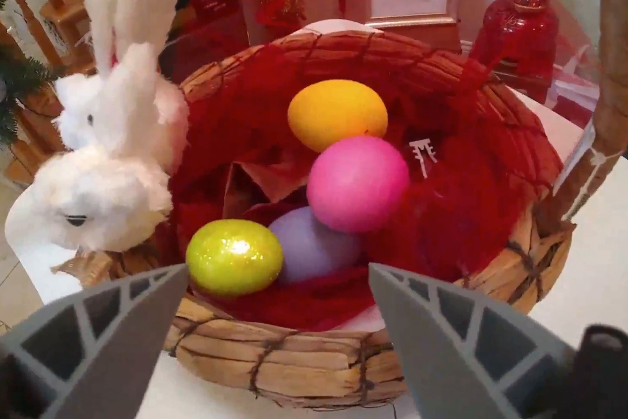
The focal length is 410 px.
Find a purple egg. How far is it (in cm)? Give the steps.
Pixel: (313, 246)
Edges: (307, 206), (323, 276)
Size in pixels = sqrt((323 - 307)**2 + (276 - 206)**2) = 72 px
Real size ~ 3.2 cm
Depth = focal length * real size / size in pixels = 410 * 3.2 / 72 = 18.2 cm
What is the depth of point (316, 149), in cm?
20.5
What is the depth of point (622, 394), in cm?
5.3
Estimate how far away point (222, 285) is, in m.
0.17
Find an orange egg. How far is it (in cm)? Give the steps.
Pixel: (336, 113)
Edges: (288, 124), (382, 101)
Size in pixels = sqrt((382 - 288)**2 + (124 - 101)**2) = 97 px
Real size ~ 4.8 cm
Depth = focal length * real size / size in pixels = 410 * 4.8 / 97 = 20.3 cm
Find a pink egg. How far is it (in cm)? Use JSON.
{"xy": [355, 181], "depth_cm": 15.4}
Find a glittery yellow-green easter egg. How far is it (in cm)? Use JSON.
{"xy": [234, 257], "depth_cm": 17.3}
